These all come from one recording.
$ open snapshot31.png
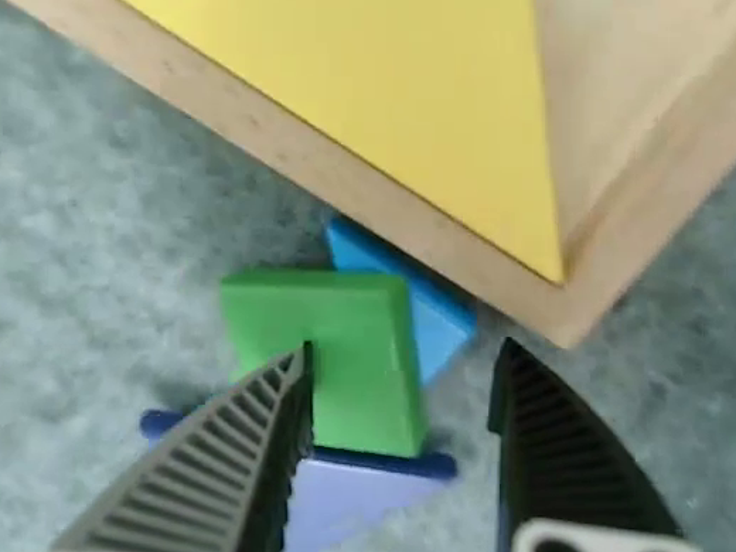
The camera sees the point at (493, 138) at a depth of 4.2 inches.
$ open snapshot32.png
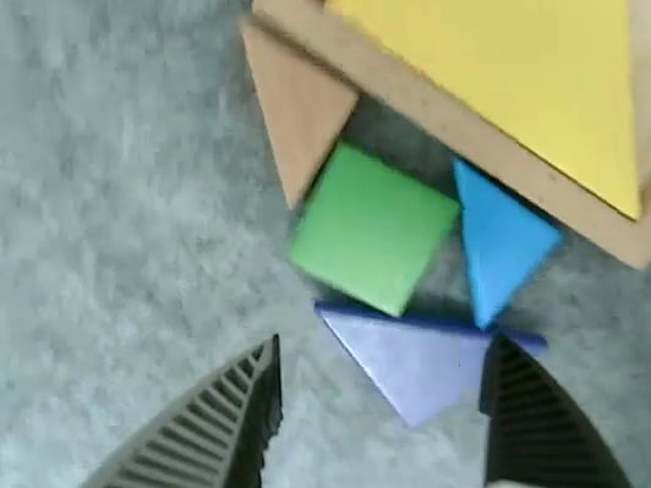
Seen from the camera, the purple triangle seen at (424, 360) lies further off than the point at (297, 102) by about 1.0 inches.
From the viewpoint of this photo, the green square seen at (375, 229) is 5.7 inches away.
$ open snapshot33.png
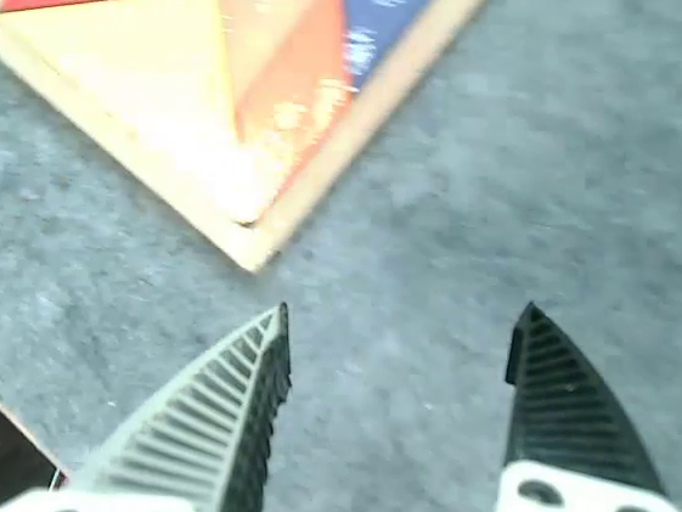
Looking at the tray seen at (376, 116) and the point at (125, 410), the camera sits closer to the tray seen at (376, 116).
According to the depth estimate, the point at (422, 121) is 6.3 inches from the camera.
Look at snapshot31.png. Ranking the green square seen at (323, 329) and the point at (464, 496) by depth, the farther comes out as the point at (464, 496).
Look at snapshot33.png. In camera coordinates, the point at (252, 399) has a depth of 3.8 inches.
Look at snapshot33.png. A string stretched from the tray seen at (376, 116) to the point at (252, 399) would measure 3.6 inches.
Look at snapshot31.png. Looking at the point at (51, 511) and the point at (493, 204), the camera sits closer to the point at (493, 204).
